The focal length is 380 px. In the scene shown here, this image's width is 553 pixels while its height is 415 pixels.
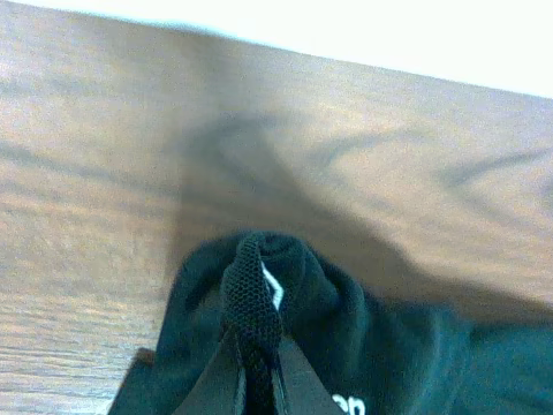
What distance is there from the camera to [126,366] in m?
0.219

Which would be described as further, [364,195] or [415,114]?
[415,114]

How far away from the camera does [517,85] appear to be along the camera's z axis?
345 millimetres

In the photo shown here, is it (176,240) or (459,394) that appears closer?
(176,240)

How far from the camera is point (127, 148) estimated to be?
25.2cm

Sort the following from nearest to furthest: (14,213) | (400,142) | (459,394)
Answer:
1. (14,213)
2. (459,394)
3. (400,142)

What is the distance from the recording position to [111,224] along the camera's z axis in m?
0.237

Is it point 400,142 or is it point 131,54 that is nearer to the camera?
point 131,54

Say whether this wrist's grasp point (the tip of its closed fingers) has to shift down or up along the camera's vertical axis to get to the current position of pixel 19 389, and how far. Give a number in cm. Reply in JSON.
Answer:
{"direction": "down", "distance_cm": 6.9}

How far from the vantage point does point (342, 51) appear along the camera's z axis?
0.313 m

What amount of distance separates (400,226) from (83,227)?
0.729 feet

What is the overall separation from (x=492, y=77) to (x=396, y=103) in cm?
9.9

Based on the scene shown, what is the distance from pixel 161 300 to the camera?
0.764 feet

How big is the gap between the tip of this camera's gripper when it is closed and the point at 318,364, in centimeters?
15.9

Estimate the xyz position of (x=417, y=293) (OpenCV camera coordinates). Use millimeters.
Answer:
(101, 62, 275)

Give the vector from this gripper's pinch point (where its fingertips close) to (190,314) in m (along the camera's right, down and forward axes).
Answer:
(-0.048, 0.033, 0.136)

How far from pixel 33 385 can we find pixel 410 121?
32.0 cm

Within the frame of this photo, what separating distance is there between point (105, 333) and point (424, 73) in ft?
1.043

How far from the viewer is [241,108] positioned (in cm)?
27.9

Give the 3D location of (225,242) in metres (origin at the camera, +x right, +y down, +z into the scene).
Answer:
(-0.035, 0.023, 0.248)

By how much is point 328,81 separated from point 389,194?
10.2 cm

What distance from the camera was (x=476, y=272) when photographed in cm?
29.0

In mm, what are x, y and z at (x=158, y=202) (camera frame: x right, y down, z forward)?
(-80, -3, 248)

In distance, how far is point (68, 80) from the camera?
254mm

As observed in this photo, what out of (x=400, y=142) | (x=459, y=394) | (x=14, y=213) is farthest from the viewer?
(x=400, y=142)

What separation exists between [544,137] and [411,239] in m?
0.170

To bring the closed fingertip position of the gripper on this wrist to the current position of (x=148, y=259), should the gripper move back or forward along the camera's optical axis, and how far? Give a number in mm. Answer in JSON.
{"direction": "forward", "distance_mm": 142}
